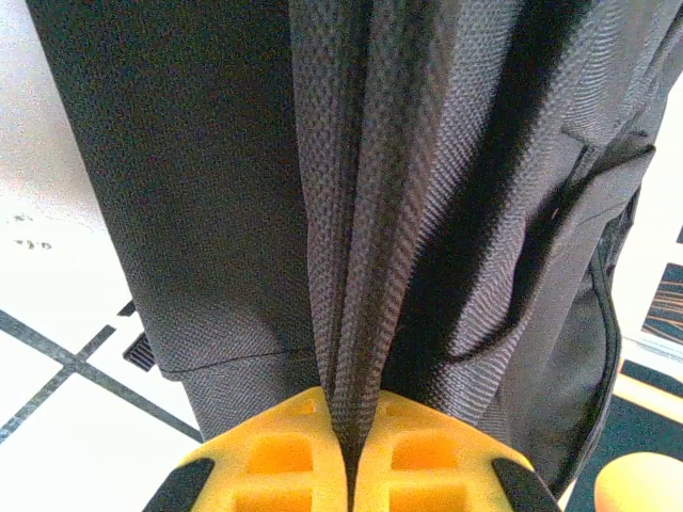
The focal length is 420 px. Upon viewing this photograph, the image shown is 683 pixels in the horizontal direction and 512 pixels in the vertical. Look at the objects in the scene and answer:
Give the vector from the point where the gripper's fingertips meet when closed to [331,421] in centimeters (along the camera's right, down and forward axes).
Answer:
(-0.3, -0.5, -1.9)

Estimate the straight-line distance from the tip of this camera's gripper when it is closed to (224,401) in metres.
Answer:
0.034

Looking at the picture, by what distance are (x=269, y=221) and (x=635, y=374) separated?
904mm

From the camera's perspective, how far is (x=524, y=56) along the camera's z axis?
0.073m

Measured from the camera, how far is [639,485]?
0.671m

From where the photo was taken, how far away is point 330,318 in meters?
0.071

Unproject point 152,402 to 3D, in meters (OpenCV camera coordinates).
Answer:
(-0.061, 0.047, 0.137)

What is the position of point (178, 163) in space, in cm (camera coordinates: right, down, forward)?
(-3.3, -2.0, 8.7)

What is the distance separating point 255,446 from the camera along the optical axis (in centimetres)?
7.0

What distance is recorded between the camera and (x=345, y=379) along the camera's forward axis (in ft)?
0.233

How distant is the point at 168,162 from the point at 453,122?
0.186ft

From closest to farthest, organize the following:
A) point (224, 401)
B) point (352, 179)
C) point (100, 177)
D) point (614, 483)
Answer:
point (352, 179) → point (100, 177) → point (224, 401) → point (614, 483)

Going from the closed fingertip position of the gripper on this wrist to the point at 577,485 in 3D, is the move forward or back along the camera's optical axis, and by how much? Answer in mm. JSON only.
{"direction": "forward", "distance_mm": 601}

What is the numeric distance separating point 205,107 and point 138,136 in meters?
0.015

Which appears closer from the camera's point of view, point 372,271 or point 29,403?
point 372,271

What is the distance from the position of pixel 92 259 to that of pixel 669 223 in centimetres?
69.4

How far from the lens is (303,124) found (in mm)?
61

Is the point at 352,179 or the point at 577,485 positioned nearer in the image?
the point at 352,179

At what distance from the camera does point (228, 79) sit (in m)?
0.082

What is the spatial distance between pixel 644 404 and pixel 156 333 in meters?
0.894

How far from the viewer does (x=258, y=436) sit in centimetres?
7.1

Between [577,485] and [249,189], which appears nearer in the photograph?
[249,189]

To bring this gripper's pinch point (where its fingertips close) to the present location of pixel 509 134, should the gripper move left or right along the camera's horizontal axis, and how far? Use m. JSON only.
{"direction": "right", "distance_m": 0.030}

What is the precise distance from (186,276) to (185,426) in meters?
0.081

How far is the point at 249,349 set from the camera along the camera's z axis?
0.103 m

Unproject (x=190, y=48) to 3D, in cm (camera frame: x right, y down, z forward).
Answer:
(-2.8, -4.0, 7.9)

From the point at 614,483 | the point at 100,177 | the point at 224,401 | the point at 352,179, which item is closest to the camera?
the point at 352,179
